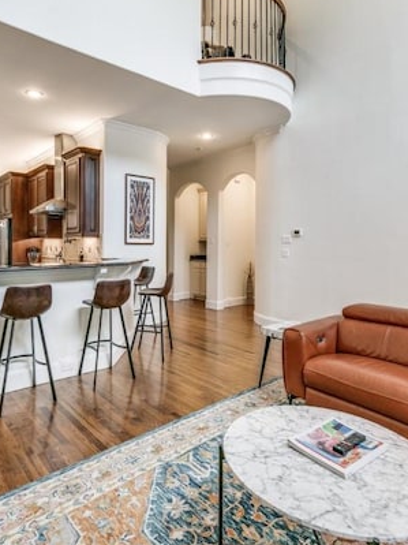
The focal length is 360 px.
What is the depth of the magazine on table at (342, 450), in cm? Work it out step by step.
Edges: (288, 440), (383, 445)
Actual size ~ 39.6 cm
Size in pixels = sqrt((383 - 288)**2 + (445 - 440)**2) = 95 px
Depth = focal length * actual size / size in pixels = 360 * 39.6 / 95 = 150.1 cm
